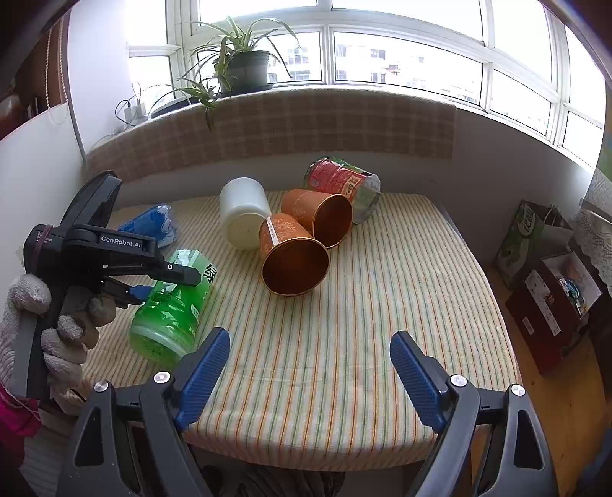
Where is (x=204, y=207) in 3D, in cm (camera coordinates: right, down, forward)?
(-20.2, -11.6, 42.2)

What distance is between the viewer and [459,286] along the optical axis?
9.95 inches

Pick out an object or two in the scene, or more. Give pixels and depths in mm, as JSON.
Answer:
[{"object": "potted plant", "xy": [241, 69], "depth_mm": 397}, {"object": "striped tablecloth", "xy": [363, 325], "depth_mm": 229}, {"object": "red-label cup", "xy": [340, 184], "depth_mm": 310}]

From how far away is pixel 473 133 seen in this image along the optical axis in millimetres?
352

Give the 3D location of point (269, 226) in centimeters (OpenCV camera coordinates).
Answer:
(-4.3, -4.5, 26.3)

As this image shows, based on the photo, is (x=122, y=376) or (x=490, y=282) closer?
(x=122, y=376)

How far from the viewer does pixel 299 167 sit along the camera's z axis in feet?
1.490

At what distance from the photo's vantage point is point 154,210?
30.2 cm

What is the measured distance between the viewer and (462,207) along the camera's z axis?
485 millimetres

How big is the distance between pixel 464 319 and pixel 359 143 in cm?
36.6

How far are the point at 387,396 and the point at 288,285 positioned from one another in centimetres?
15.7

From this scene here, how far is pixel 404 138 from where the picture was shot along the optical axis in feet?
1.282

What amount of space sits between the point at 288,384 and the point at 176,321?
113mm

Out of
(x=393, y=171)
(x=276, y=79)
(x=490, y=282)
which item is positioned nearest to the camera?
(x=393, y=171)

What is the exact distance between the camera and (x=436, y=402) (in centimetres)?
6.1

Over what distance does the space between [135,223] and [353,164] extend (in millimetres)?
418

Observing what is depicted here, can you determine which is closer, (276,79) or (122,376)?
(122,376)

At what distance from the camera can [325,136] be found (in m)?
0.406
